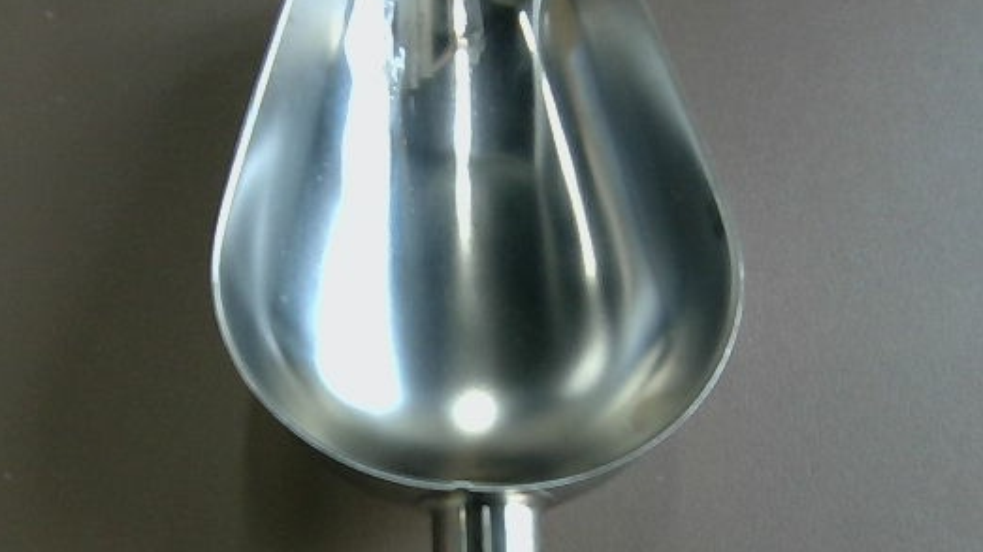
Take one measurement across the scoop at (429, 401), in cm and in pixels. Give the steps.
Actual size ≈ 8.7 cm
Edges: (262, 401), (699, 401)
Size in pixels = 699 − 262 = 437 px
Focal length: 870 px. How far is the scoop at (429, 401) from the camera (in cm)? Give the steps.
Depth = focal length × actual size ÷ size in pixels = 870 × 8.7 ÷ 437 = 17.3 cm
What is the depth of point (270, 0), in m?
0.22
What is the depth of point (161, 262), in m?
0.20
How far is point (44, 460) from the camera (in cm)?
19.5
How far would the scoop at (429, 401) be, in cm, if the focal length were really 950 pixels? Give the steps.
Depth = focal length × actual size ÷ size in pixels = 950 × 8.7 ÷ 437 = 18.9 cm
